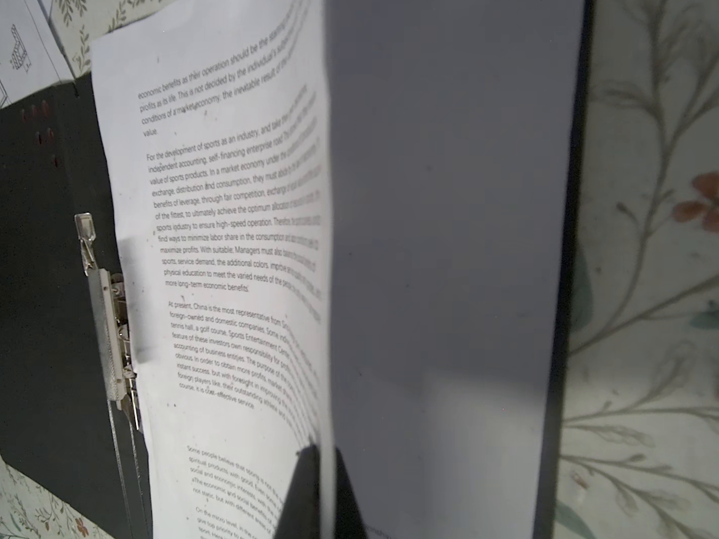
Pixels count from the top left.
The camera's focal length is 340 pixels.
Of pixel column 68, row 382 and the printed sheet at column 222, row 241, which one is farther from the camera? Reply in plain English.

Seen from the camera, of the printed sheet at column 222, row 241 and pixel column 68, row 382 the further one is pixel column 68, row 382.

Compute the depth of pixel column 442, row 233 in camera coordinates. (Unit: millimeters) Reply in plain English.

Seen from the camera, pixel column 442, row 233 lies at a depth of 120 millimeters.

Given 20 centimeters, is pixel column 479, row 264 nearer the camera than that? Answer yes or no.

yes

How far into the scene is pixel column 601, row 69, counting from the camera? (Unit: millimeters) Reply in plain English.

From the viewpoint of this photo, pixel column 601, row 69 is 99 millimeters away.

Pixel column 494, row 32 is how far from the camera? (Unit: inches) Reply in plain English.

The estimated depth of pixel column 494, row 32 from the camera is 4.2 inches.

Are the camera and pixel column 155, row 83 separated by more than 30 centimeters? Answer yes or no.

no

